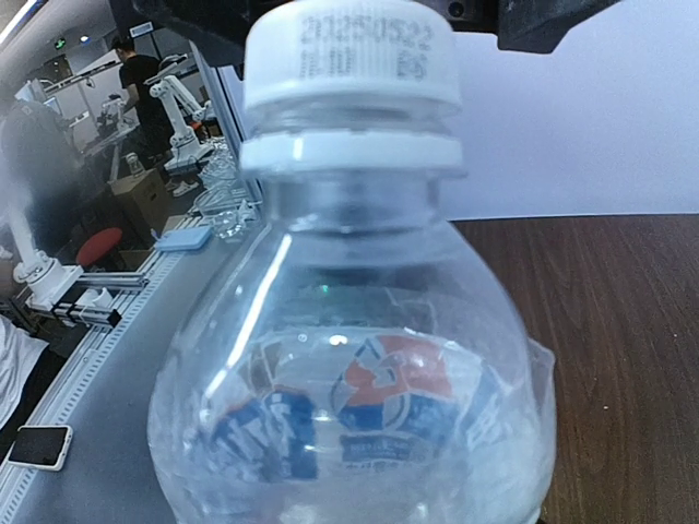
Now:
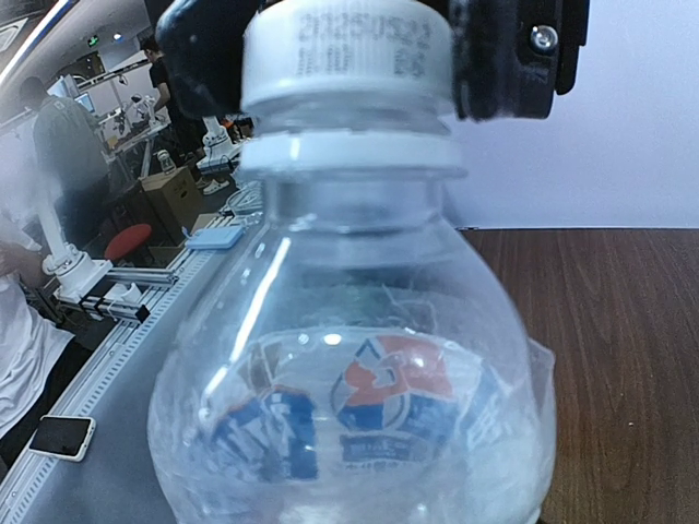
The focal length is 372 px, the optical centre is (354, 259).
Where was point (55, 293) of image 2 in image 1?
[27, 301]
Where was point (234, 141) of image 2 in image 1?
[201, 141]
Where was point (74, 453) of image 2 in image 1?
[53, 463]
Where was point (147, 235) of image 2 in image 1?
[118, 239]
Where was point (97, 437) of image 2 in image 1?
[75, 445]
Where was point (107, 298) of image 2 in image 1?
[79, 304]
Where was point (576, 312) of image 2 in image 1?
[546, 300]
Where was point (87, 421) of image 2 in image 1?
[64, 430]
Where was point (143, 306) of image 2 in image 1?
[115, 310]
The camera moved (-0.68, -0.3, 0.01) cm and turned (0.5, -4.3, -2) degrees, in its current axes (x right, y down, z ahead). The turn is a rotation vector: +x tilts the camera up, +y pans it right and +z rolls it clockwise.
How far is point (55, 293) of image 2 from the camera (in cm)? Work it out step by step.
In image 1: (27, 301)
Lens distortion: too large to triangulate
Depth ≈ 76.4 cm
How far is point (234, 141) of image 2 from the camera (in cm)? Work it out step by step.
In image 1: (201, 141)
Lens distortion: too large to triangulate
Depth ≈ 128.0 cm
